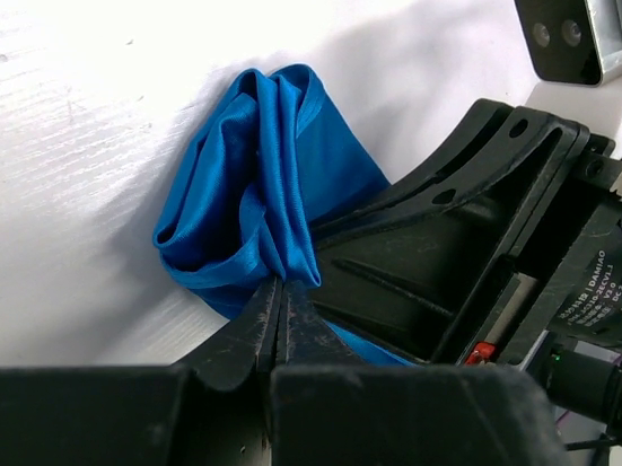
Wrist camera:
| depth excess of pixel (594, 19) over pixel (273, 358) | 6.9 centimeters |
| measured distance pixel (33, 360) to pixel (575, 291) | 18.9 centimeters |
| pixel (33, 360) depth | 13.0 centimeters |
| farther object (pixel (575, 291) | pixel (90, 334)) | pixel (575, 291) |
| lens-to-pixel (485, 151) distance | 16.3 centimeters |
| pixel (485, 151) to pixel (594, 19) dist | 5.6 centimeters |
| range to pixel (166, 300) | 15.9 centimeters |
